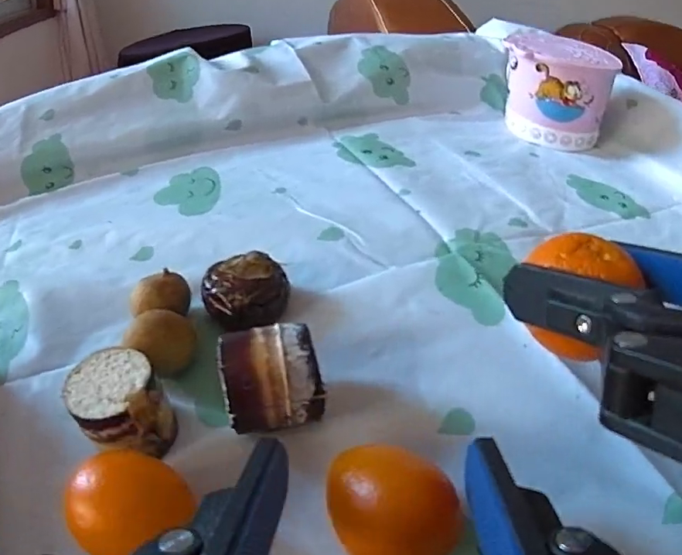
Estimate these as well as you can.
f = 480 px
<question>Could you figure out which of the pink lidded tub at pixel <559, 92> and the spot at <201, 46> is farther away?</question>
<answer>spot at <201, 46></answer>
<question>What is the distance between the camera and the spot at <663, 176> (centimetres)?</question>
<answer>31.3</answer>
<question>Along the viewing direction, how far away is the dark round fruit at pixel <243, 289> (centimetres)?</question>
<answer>18.4</answer>
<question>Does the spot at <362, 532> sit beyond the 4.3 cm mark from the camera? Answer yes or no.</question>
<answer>yes</answer>
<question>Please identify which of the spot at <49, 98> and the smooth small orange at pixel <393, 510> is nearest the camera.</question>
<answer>smooth small orange at pixel <393, 510></answer>
